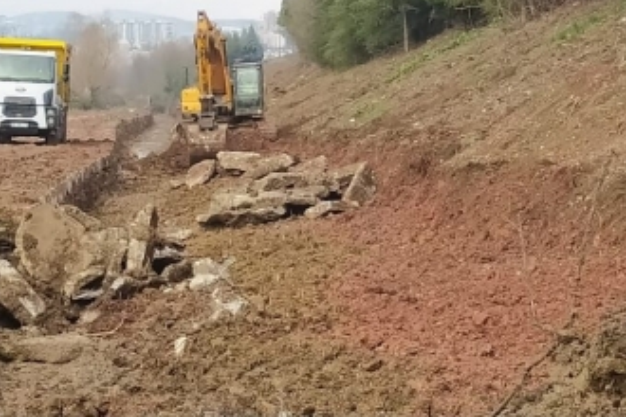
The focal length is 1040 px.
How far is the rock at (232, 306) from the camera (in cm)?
964.8
